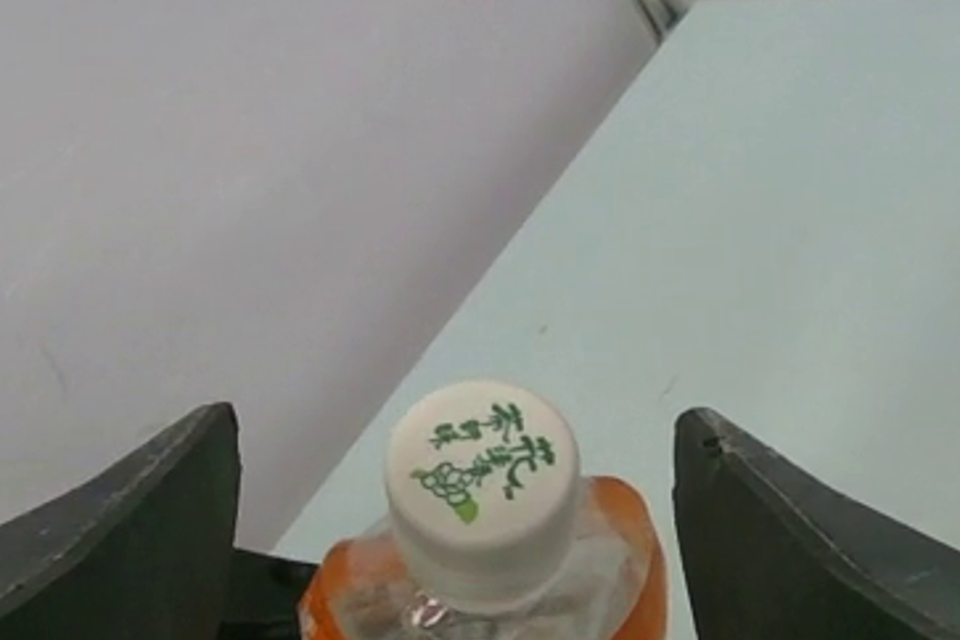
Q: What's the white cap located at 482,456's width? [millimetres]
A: 27 millimetres.
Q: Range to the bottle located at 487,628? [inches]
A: 6.7 inches.
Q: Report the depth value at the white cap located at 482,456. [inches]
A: 5.9 inches.
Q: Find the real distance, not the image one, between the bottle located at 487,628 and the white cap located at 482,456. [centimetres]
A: 3.6 centimetres.
